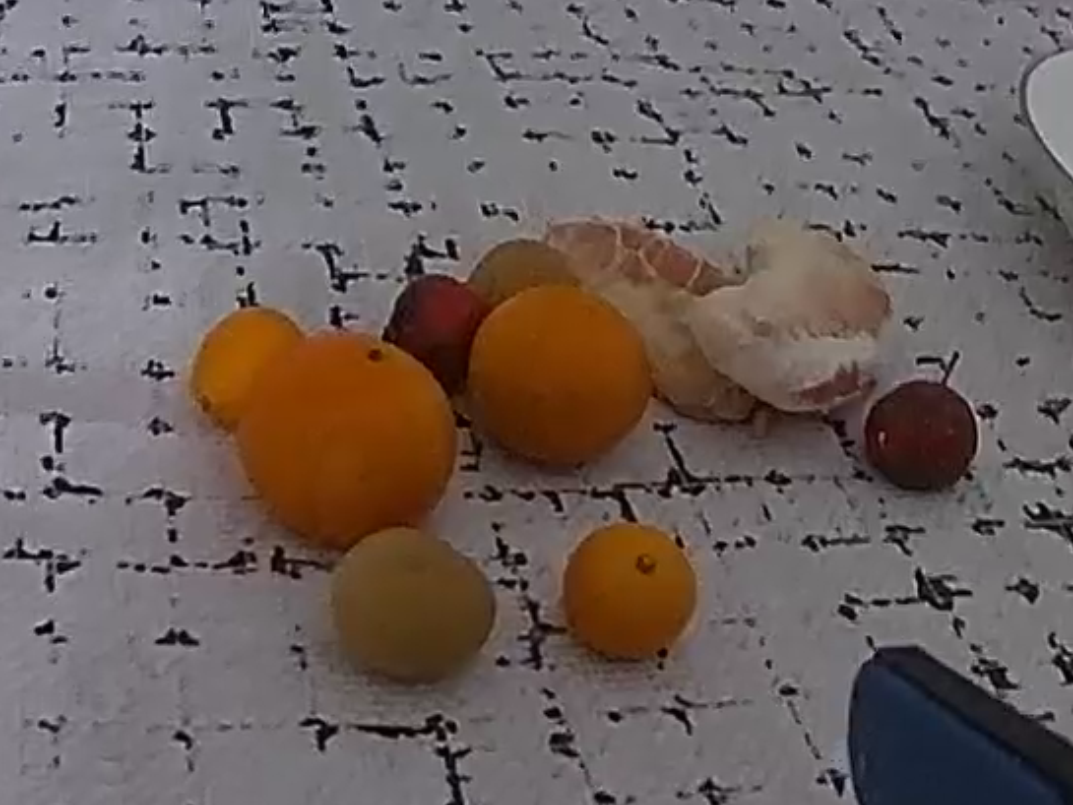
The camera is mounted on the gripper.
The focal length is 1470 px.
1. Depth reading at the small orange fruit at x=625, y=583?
10.2 inches
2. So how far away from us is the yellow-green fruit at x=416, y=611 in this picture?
9.7 inches
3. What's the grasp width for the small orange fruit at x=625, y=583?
1.0 inches
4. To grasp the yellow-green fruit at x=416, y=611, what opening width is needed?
1.1 inches
